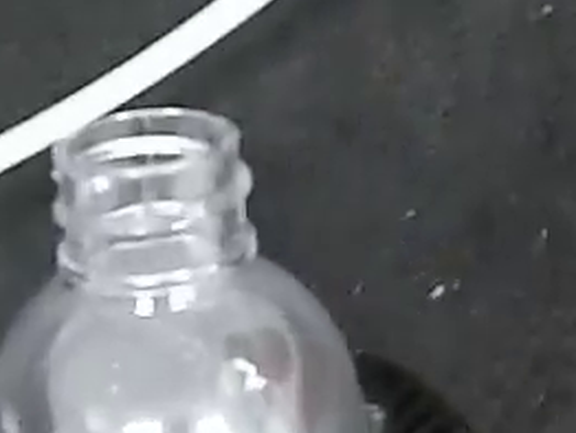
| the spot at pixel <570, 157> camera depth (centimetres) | 12.6 |
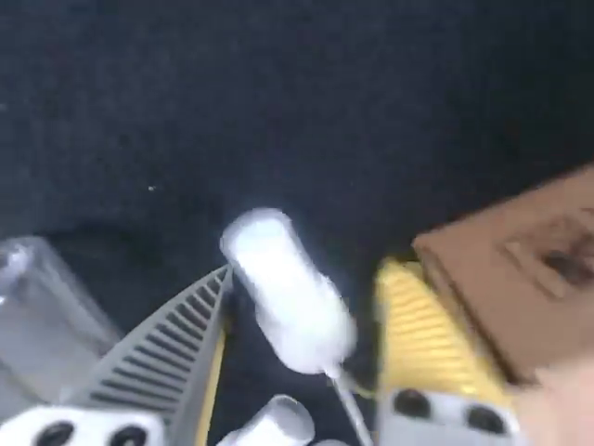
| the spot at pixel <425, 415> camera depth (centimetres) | 7.7 |
